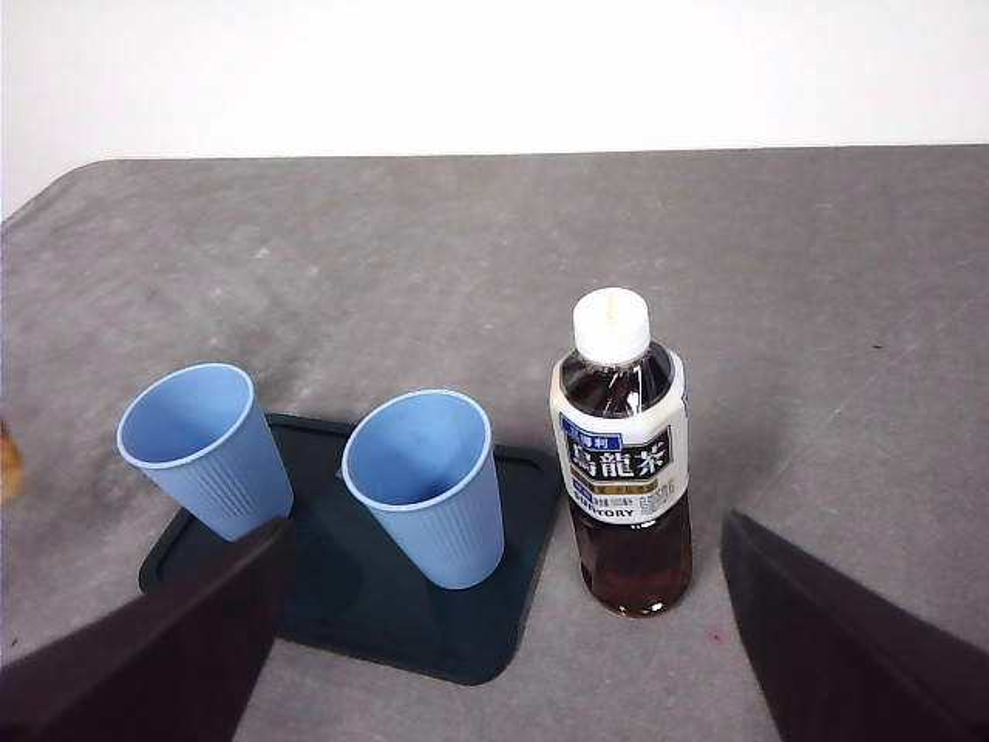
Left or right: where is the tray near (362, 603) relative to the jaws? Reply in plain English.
That's left.
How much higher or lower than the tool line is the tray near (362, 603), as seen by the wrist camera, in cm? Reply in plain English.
Approximately 22 centimeters down.
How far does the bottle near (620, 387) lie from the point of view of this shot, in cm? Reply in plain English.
Estimated at 29 centimeters.
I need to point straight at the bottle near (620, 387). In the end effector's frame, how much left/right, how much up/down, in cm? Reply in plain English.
It's 5 centimeters to the right and 4 centimeters down in the gripper's frame.
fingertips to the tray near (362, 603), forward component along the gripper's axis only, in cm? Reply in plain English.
It's 24 centimeters.
